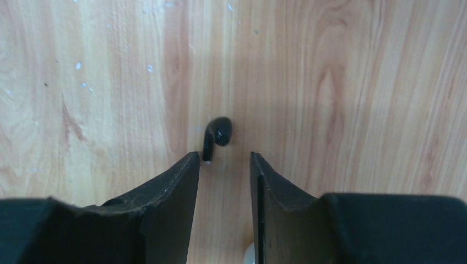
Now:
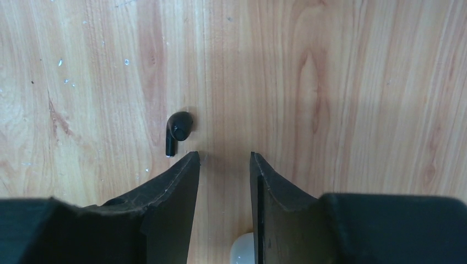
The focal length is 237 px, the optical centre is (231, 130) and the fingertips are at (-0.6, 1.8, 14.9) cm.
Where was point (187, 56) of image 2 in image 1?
[212, 66]
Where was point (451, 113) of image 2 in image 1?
[448, 127]
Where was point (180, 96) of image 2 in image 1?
[203, 104]
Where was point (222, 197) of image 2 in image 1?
[237, 204]
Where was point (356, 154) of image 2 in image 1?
[364, 164]
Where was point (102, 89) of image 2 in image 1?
[122, 95]
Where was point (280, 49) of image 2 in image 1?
[302, 63]
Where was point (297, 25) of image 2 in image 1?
[320, 42]
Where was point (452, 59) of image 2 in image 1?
[451, 79]
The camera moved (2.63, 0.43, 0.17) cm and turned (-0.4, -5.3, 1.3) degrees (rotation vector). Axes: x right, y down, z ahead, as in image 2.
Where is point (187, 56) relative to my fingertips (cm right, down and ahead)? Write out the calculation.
Match in image 1: (212, 66)
Lens distortion: small
Corrected for the turn = (212, 66) rotated by (0.4, 5.3, -1.3) degrees = (232, 65)
Shift in x = 232 − 187 = 45 px
Pixels from centre = 232 − 231 = 1 px
Depth = (focal length × move right − pixels from centre × move ahead) ÷ shift = (237 × 2.63 − 1 × 0.17) ÷ 45 = (623.31 − 0.17) ÷ 45 = 623.14 ÷ 45 = 13.8 cm
Right of the camera = (x − centre x) × depth ÷ focal length = (187 − 231) × 13.8 ÷ 237 = -2.6 cm
Down from the camera = (y − centre y) × depth ÷ focal length = (56 − 130) × 13.8 ÷ 237 = -4.3 cm
Offset = (right, down, depth) − fingertips = (-2.6, -4.3, 13.8) − (-0.6, 1.8, 14.9) = (-2.0, -6.1, -1.1) cm
Between the fingers? no
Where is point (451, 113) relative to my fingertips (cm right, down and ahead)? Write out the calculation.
Match in image 1: (448, 127)
Lens distortion: small
Corrected for the turn = (448, 127) rotated by (0.4, 5.3, -1.3) degrees = (492, 119)
Shift in x = 492 − 451 = 41 px
Pixels from centre = 492 − 231 = 261 px
Depth = (focal length × move right − pixels from centre × move ahead) ÷ shift = (237 × 2.63 − 261 × 0.17) ÷ 41 = (623.31 − 44.37) ÷ 41 = 578.94 ÷ 41 = 14.1 cm
Right of the camera ≈ 13.3 cm
Down from the camera ≈ -1.1 cm
Offset = (right, down, depth) − fingertips = (13.3, -1.1, 14.1) − (-0.6, 1.8, 14.9) = (13.9, -2.9, -0.8) cm
Between the fingers? no
